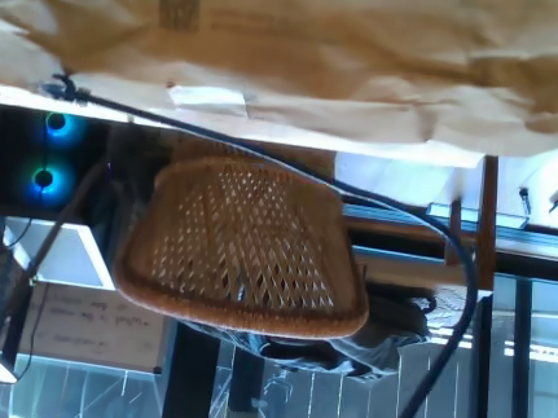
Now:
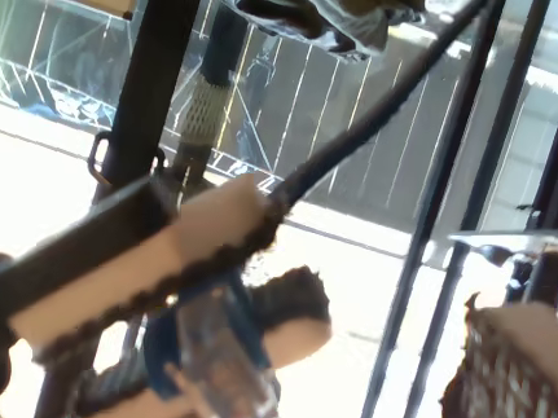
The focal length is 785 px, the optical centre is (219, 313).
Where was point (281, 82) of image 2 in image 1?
[300, 398]
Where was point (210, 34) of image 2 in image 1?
[231, 368]
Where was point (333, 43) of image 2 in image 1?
[349, 369]
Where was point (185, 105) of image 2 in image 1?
out of view
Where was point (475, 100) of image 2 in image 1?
[487, 389]
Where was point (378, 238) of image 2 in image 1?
out of view
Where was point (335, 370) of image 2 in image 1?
out of view
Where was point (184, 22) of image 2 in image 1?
[211, 367]
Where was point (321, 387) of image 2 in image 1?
out of view
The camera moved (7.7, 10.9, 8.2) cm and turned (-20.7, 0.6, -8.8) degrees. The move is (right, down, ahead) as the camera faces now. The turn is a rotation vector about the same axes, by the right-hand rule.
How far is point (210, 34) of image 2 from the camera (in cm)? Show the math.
Match in image 1: (231, 368)
Lens distortion: small
Without the rotation = (231, 368) rotated by (20.7, -0.6, 8.8) degrees = (237, 79)
Parallax in y = 79 - 34 = 45 px
Pixels from centre = 79 - 313 = -234 px
Depth = (focal length * move down - pixels from centre * move ahead) / parallax = (785 * 10.9 - (-234) * 8.2) / 45 = (8556.5 - (-1918.8)) / 45 = 10475.3 / 45 = 232.8 cm
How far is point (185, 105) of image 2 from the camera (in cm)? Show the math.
Match in image 1: out of view, so can't triangulate
Estimated depth ~ 245.1 cm
